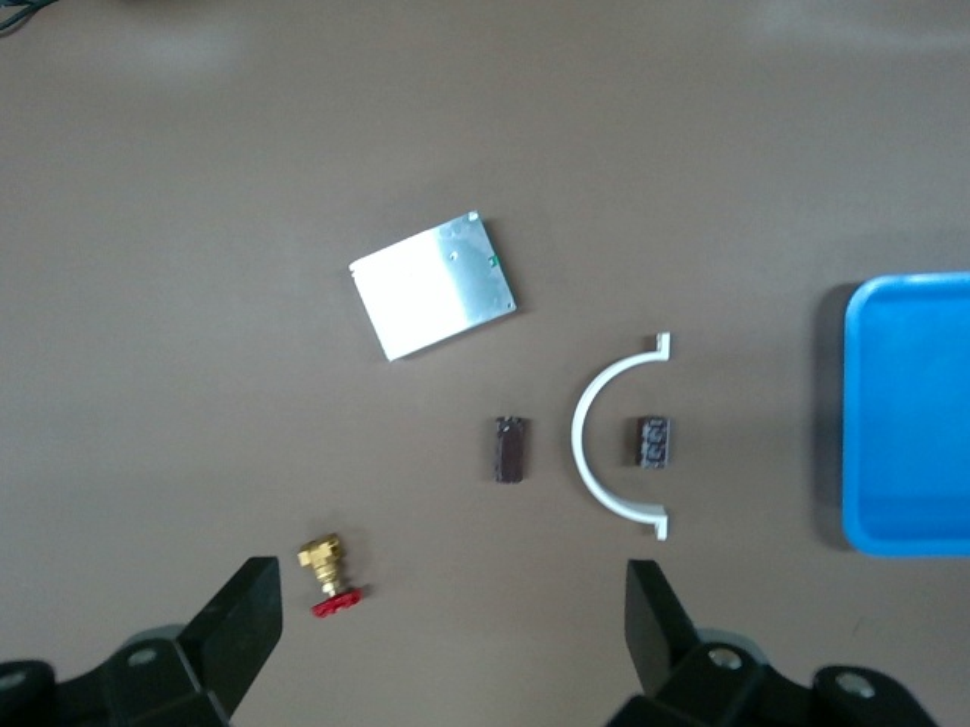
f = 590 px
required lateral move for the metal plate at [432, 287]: Left.
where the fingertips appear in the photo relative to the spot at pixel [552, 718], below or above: Above.
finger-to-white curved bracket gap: 443 millimetres.
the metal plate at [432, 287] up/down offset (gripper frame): 105 millimetres up.
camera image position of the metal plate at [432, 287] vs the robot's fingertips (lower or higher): Higher.
